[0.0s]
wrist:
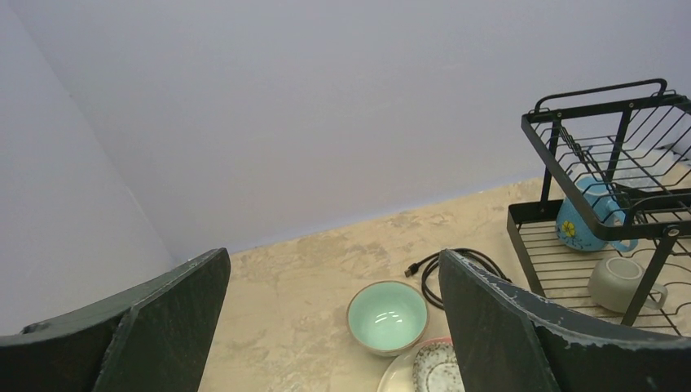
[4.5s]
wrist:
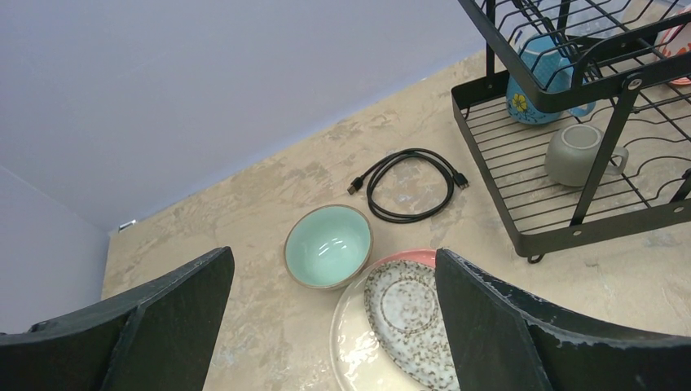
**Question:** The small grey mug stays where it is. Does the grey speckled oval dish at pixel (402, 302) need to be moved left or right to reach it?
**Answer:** right

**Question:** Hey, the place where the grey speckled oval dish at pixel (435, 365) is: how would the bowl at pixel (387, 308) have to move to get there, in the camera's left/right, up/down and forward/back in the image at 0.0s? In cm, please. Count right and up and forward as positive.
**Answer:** 5.9, -5.8, -6.6

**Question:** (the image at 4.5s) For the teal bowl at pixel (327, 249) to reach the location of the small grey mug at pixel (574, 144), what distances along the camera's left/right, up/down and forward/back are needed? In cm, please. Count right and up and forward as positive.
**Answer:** 29.3, 13.2, -7.7

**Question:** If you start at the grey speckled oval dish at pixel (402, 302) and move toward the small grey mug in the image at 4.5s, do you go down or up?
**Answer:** up

